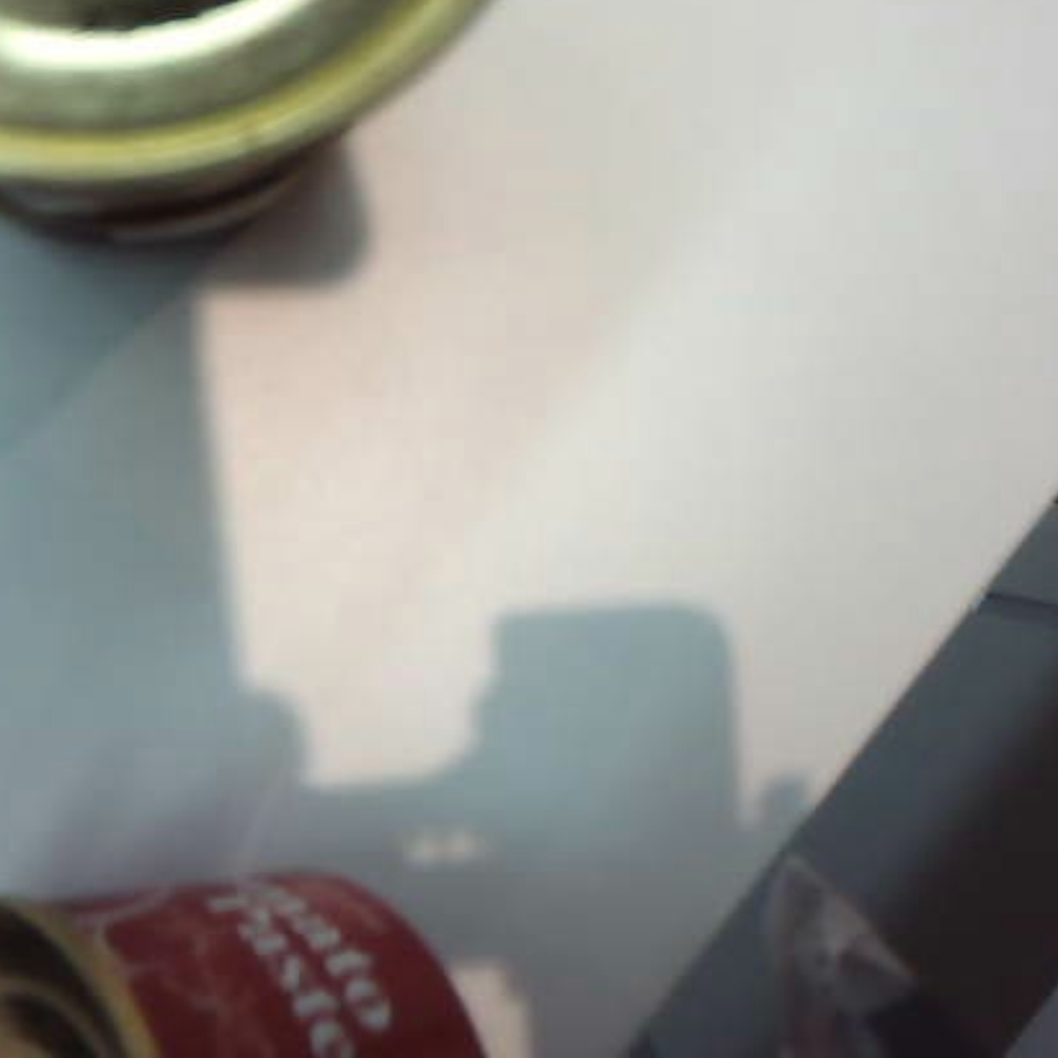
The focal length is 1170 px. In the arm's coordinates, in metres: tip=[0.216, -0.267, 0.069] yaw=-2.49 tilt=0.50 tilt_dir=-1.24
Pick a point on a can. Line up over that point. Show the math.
Can: at (109, 45)
Where the gripper would land: (305, 753)
Gap right in the image ≈ -0.014 m
Gap up in the image ≈ 0.059 m
Image right, in the arm's axes = (cos(yaw), sin(yaw)) = (cos(-2.49), sin(-2.49)) = (-0.795, -0.606)
Image up, in the arm's axes = (-sin(yaw), cos(yaw)) = (0.606, -0.795)
Move = gap right × image right + gap up × image up = -0.014 × (-0.795, -0.606) + 0.059 × (0.606, -0.795) = (0.047, -0.038) m
Target = tip + move = (0.216, -0.267) + (0.047, -0.038) = (0.263, -0.305) m
Length of the move = √(0.047² + (-0.038)²) = 0.060 m
Already lined up (within 0.02 m)? 0.060 ≥ 0.02, so no
